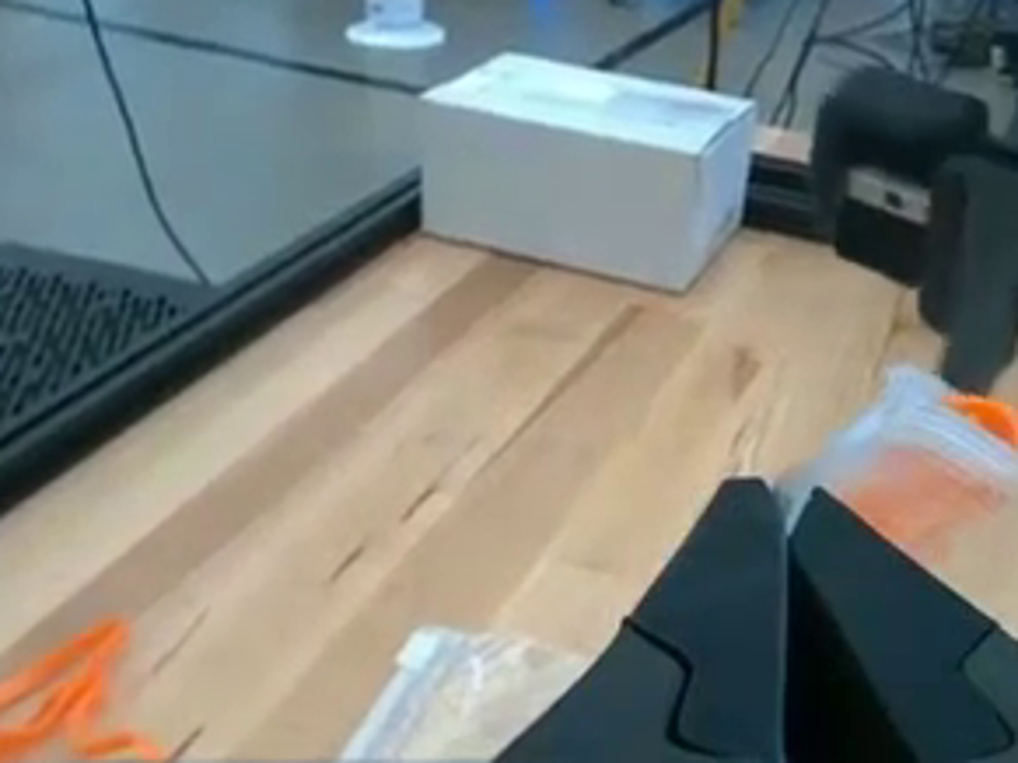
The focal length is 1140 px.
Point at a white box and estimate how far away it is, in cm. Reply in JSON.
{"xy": [578, 159], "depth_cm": 58.4}
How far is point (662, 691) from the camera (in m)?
0.065
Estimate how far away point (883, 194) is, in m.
0.310
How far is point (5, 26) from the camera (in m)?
3.354
